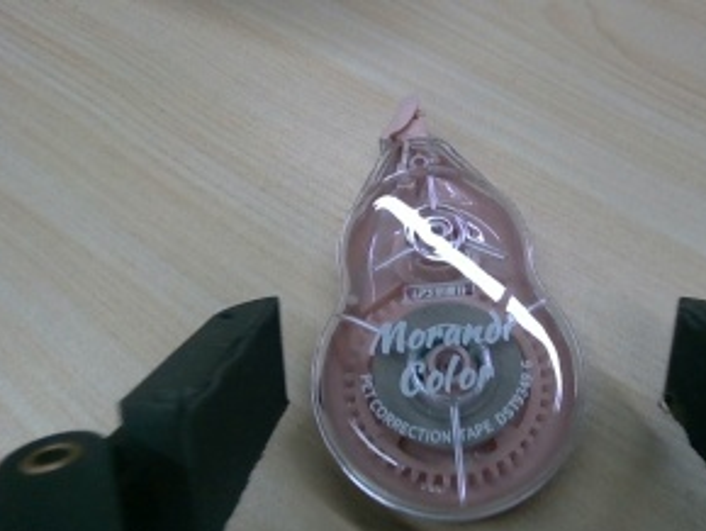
A ruler laid along the pink correction tape roller would read about three inches.
Measured across, the pink correction tape roller comes to two inches.
By my estimate, the pink correction tape roller is four inches from the camera.
